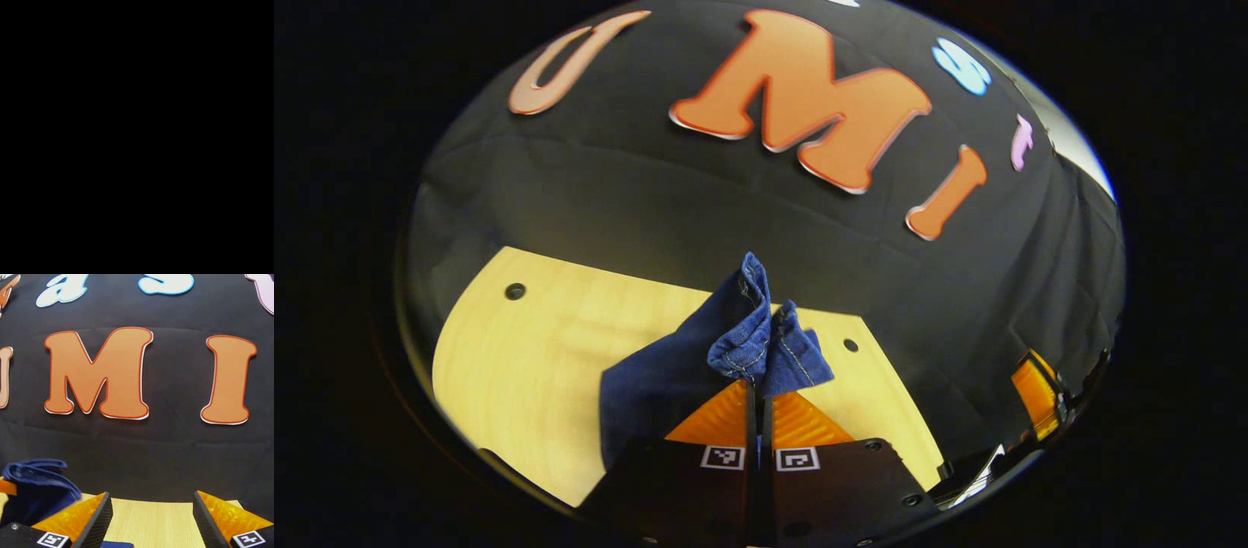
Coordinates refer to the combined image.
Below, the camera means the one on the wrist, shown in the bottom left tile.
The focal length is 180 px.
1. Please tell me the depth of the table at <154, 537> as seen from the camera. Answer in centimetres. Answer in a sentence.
Along the camera's viewing axis, the table at <154, 537> is 39.4 cm out.
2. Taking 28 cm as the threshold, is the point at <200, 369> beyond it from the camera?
Yes.
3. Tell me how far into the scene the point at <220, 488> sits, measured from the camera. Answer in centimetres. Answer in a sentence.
From where the picture was taken, the point at <220, 488> is about 52.4 cm away.
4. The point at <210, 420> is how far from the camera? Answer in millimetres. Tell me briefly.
The point at <210, 420> is at a depth of 460 mm.
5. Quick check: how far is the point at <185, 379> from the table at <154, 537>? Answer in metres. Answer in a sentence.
The direct distance between the point at <185, 379> and the table at <154, 537> works out to 0.519 m.
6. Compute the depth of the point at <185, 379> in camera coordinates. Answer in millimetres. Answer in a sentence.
Seen from the camera, the point at <185, 379> lies at a depth of 446 mm.
